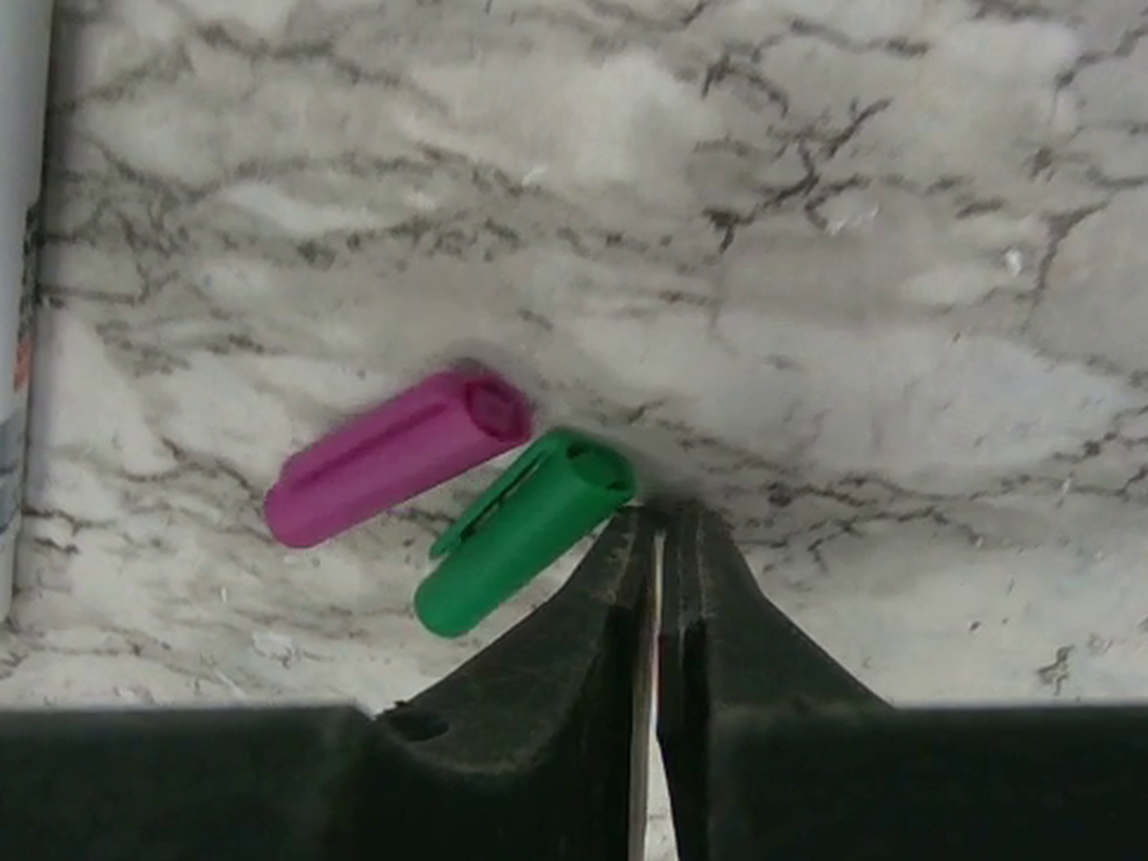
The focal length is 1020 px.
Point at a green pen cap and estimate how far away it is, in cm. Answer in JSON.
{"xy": [563, 488], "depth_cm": 14.4}
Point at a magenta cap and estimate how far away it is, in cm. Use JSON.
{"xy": [452, 419], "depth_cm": 13.8}
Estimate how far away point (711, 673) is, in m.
0.085
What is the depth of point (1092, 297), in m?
0.131
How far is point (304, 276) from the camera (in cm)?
13.7
